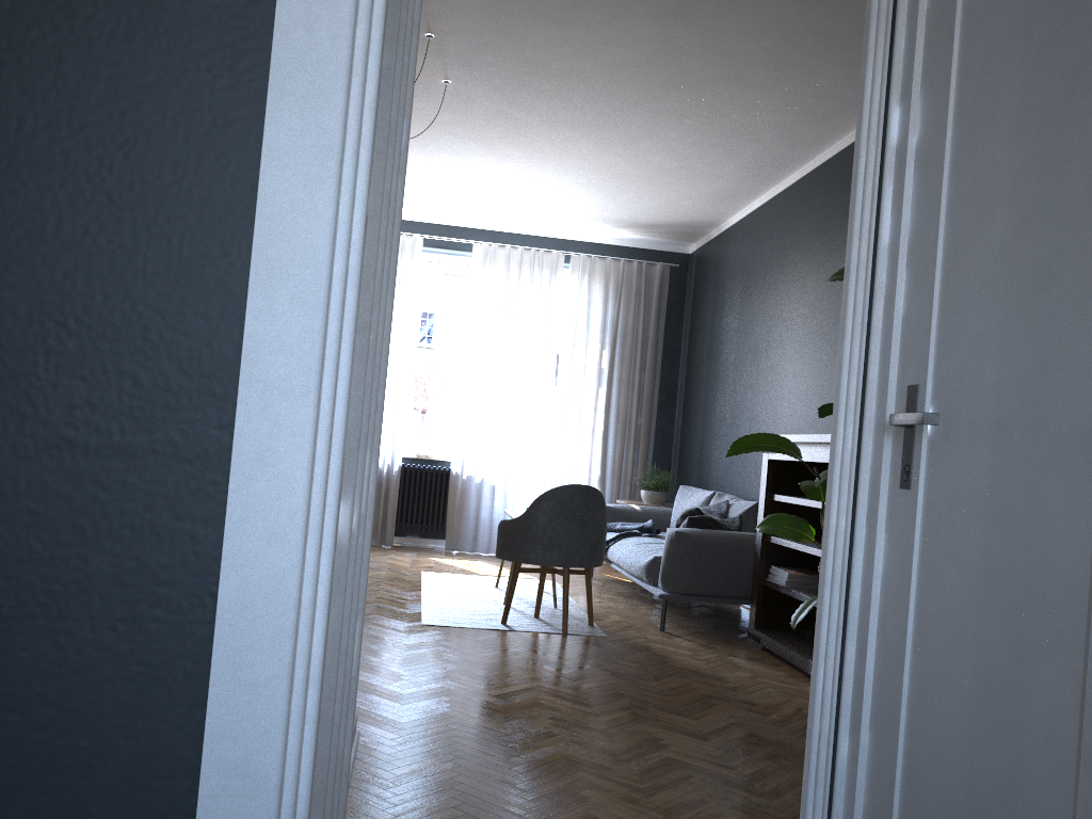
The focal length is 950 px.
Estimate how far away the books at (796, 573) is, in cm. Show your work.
Edges: (768, 573), (817, 578)
Real size ≈ 26.5 cm
Size in the image = √((817 − 768)² + (578 − 573)²) = 49 px
Depth = focal length × real size ÷ size in the image = 950 × 26.5 ÷ 49 = 513.8 cm
